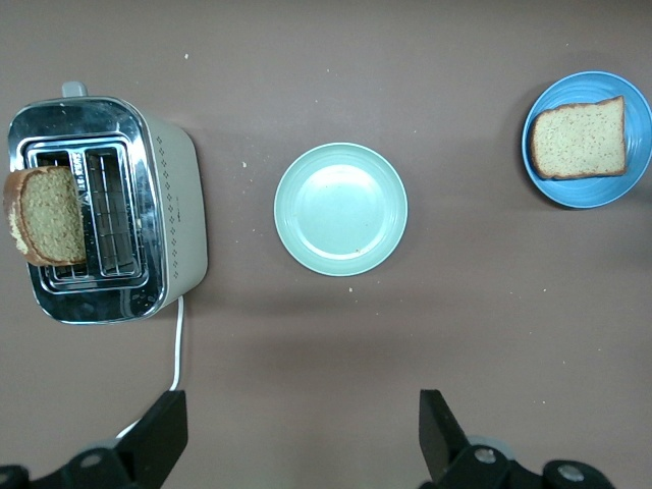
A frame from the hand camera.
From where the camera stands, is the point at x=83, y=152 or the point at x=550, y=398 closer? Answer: the point at x=83, y=152
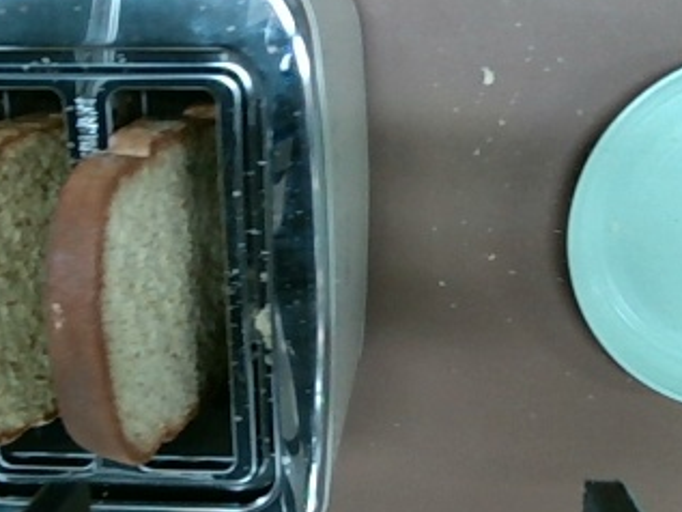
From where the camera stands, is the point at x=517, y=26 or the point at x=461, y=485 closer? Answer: the point at x=517, y=26
